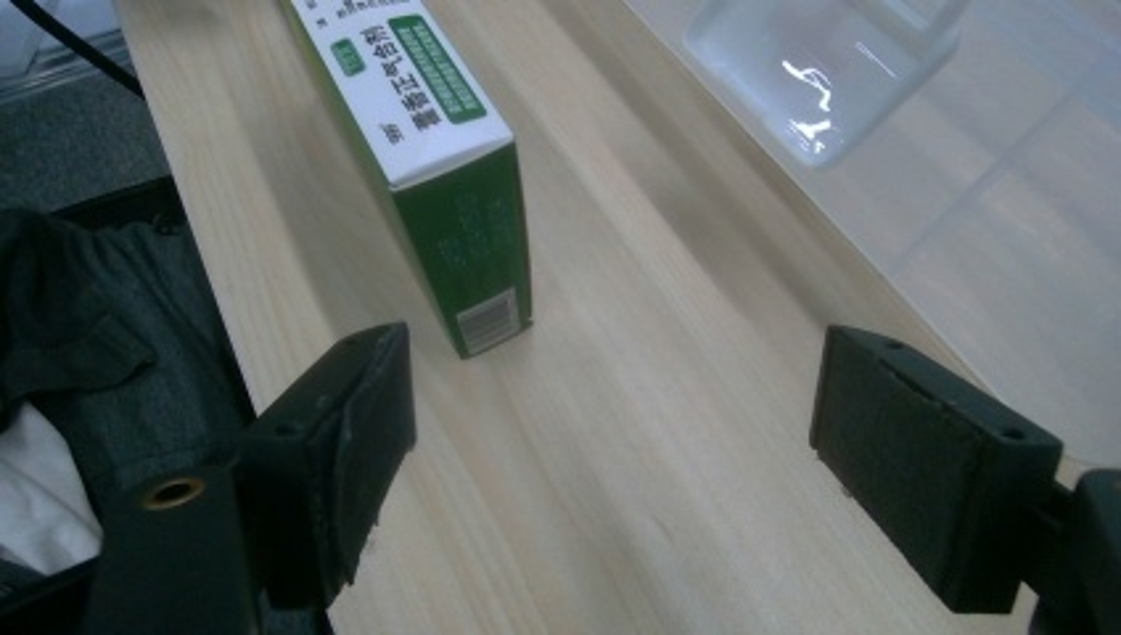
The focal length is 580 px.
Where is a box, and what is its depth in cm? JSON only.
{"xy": [434, 133], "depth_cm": 11.5}
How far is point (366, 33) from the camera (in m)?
0.128
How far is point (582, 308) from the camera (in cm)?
20.5
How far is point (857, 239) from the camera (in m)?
0.223
